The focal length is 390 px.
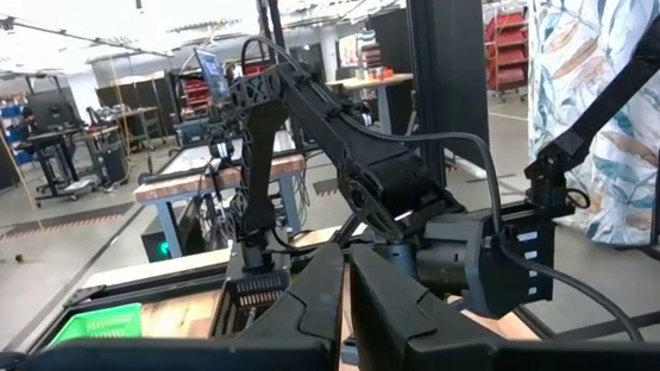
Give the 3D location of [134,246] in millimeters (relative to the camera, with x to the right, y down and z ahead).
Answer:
(-1715, 538, 3280)

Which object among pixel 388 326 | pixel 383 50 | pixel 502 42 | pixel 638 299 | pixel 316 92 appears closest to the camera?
pixel 388 326

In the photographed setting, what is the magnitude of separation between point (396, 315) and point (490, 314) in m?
0.26

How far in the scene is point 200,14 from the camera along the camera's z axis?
4.80 meters

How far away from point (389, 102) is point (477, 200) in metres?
1.37

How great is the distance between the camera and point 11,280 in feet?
9.94

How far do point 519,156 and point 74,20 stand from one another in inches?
205.61

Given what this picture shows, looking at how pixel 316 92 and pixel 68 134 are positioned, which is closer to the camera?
pixel 316 92

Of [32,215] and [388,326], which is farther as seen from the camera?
[32,215]

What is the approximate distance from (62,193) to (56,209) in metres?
0.36

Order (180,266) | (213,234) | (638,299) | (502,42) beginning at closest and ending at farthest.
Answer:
(180,266)
(638,299)
(213,234)
(502,42)

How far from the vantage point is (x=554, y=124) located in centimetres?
248.8

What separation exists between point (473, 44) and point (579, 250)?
6.263ft

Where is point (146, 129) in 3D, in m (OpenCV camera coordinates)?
(-2.505, -0.770, 5.158)

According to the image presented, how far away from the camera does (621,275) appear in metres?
2.00

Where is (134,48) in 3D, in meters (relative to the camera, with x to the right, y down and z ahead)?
(-2.451, -1.723, 4.748)

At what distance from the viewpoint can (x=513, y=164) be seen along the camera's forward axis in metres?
3.73

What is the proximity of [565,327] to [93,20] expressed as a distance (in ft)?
17.89

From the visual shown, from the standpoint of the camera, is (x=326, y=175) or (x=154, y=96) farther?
(x=154, y=96)

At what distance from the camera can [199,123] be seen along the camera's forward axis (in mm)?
2871

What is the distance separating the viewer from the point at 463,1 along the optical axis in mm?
3365

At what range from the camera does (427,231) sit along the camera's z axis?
33.6 cm

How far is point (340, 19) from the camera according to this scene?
495.0cm
